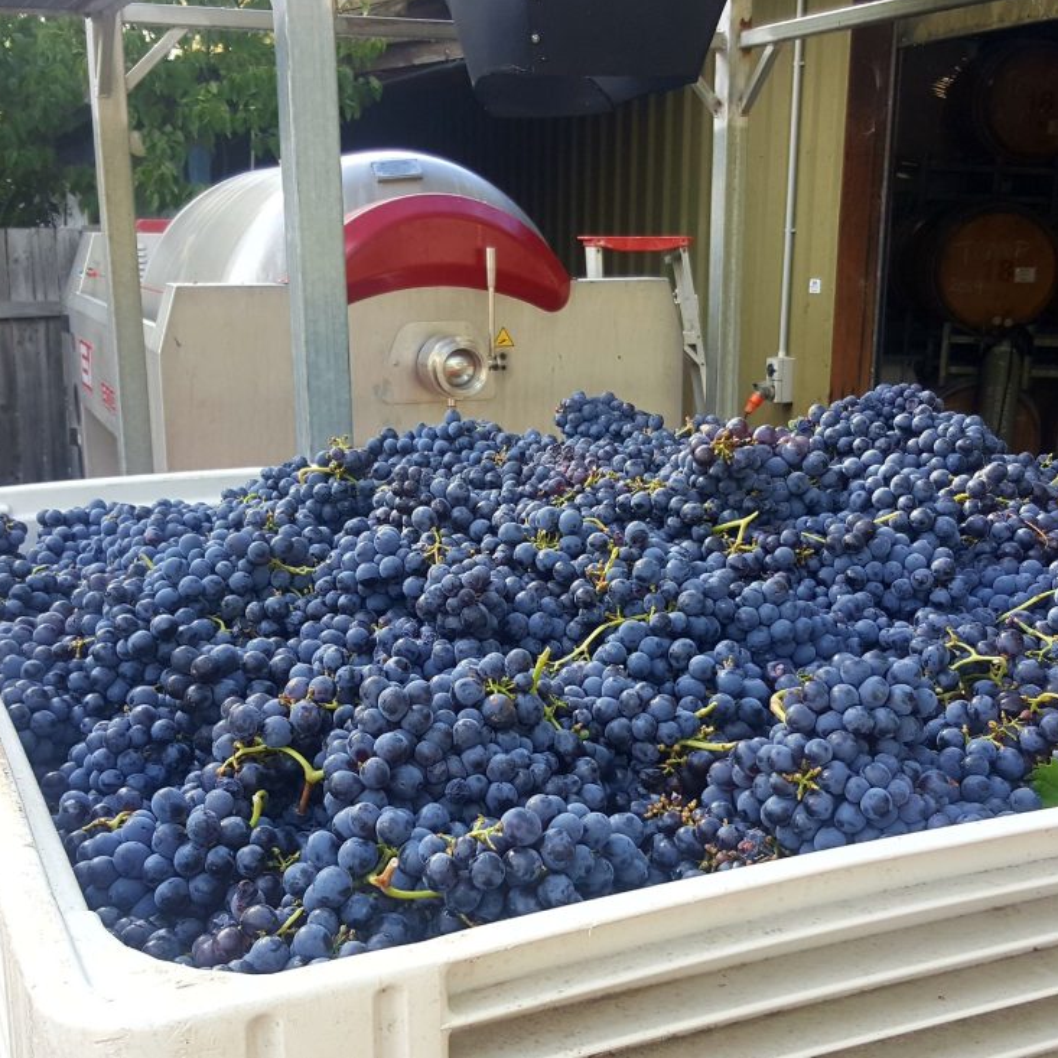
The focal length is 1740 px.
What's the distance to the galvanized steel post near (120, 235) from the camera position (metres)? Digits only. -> 4.40
